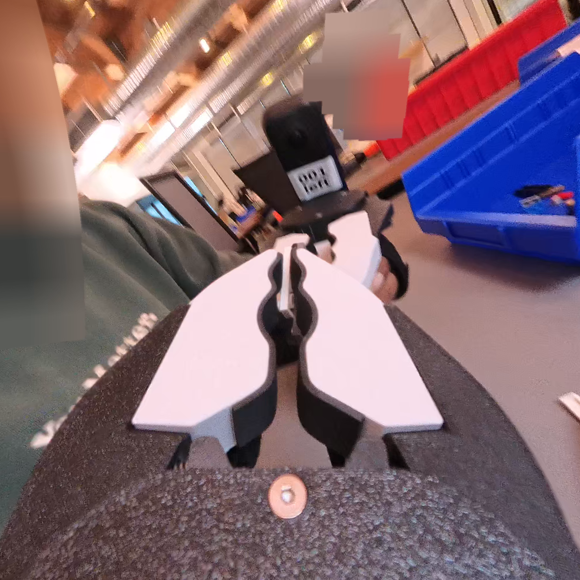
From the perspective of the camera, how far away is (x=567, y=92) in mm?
363

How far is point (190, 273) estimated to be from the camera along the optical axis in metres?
0.411

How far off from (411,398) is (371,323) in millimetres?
24

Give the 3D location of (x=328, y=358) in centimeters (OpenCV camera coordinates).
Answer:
(0.9, 1.7, 7.9)

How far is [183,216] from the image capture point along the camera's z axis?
2.601ft

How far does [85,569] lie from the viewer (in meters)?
0.044

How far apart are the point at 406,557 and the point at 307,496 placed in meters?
0.015

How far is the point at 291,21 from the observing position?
4.689 m

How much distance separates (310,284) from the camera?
10.4cm

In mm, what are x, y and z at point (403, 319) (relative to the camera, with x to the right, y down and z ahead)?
(32, 8, 91)

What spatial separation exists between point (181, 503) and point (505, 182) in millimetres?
461

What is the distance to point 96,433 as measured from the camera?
2.49 inches

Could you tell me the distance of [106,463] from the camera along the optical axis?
5.9cm

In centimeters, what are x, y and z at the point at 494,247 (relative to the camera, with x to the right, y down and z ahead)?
(18.7, -4.0, 28.9)

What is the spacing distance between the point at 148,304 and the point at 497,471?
30.7cm

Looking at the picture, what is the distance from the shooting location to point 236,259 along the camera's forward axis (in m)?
0.477
